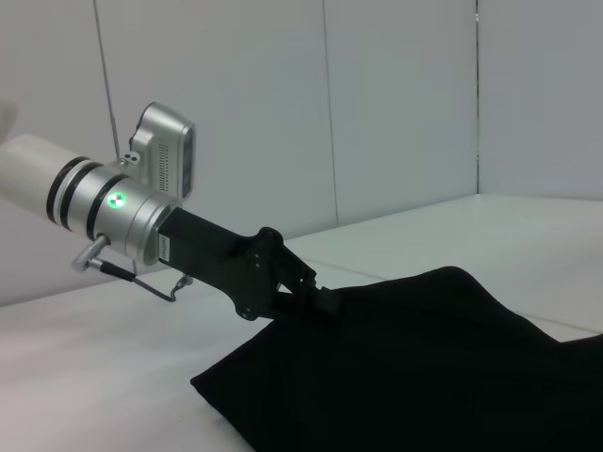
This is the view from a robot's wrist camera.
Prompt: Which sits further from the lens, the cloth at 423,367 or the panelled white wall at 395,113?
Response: In terms of distance to the camera, between the panelled white wall at 395,113 and the cloth at 423,367 the larger belongs to the panelled white wall.

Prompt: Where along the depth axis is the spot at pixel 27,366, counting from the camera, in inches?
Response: The spot at pixel 27,366 has a depth from the camera of 21.0in.

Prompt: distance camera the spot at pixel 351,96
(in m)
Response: From where the picture was taken, the spot at pixel 351,96 is about 1.029m away.

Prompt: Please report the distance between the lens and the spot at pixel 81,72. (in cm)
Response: The z-distance from the camera to the spot at pixel 81,72 is 75.9cm.

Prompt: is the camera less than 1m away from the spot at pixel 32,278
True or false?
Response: True

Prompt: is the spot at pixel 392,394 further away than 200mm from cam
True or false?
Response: True

